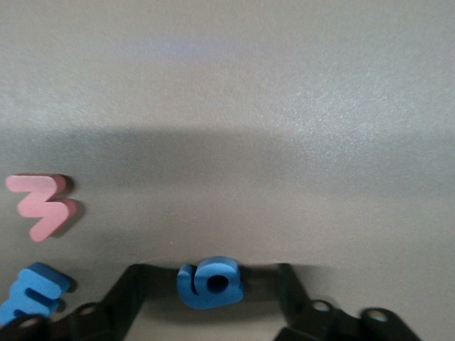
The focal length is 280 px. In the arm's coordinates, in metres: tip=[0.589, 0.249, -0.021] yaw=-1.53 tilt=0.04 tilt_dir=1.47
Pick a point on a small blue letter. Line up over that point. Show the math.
Small blue letter: pixel (211, 283)
Spot straight below the gripper: (210, 271)
Gap right in the picture ≈ 0.002 m
Gap up in the picture ≈ 0.002 m
Picture right, in the arm's axes = (cos(yaw), sin(yaw)) = (cos(-1.53), sin(-1.53)) = (0.041, -0.999)
Picture up, in the arm's axes = (-sin(yaw), cos(yaw)) = (0.999, 0.041)
Move = gap right * picture right + gap up * picture up = 0.002 * (0.041, -0.999) + 0.002 * (0.999, 0.041) = (0.002, -0.002) m
New position = tip + move = (0.589, 0.249) + (0.002, -0.002) = (0.591, 0.247) m
Distance to move = sqrt(0.002^2 + (-0.002)^2) = 0.003 m
Lined up already (within 0.02 m)? 0.003 < 0.02, so yes
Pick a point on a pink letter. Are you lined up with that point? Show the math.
Pink letter: pixel (43, 204)
Spot straight below the gripper: (210, 271)
Gap right in the picture ≈ -0.082 m
Gap up in the picture ≈ 0.046 m
Picture right, in the arm's axes = (cos(yaw), sin(yaw)) = (cos(-1.53), sin(-1.53)) = (0.041, -0.999)
Picture up, in the arm's axes = (-sin(yaw), cos(yaw)) = (0.999, 0.041)
Move = gap right * picture right + gap up * picture up = -0.082 * (0.041, -0.999) + 0.046 * (0.999, 0.041) = (0.043, 0.084) m
New position = tip + move = (0.589, 0.249) + (0.043, 0.084) = (0.632, 0.333) m
Distance to move = sqrt(0.043^2 + 0.084^2) = 0.094 m
Lined up (within 0.02 m)? 0.094 >= 0.02, so no
